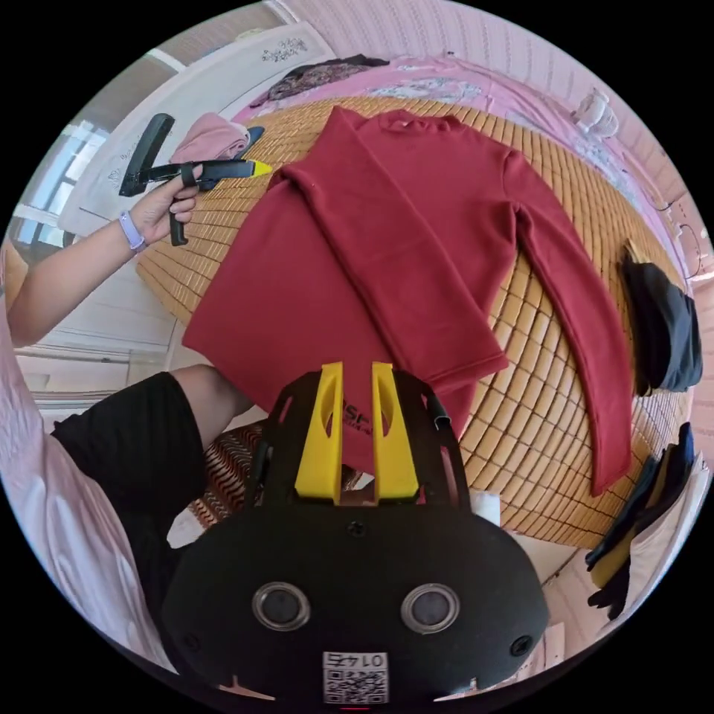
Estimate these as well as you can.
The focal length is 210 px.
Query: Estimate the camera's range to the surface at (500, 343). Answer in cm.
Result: 21.6 centimetres.
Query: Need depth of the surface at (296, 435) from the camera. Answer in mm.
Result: 75 millimetres.
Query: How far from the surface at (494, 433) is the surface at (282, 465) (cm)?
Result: 24.7 centimetres.
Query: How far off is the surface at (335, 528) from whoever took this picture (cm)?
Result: 4.4 centimetres.
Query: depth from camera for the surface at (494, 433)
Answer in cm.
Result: 21.3 centimetres.
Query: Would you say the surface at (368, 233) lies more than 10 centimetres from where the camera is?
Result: Yes.
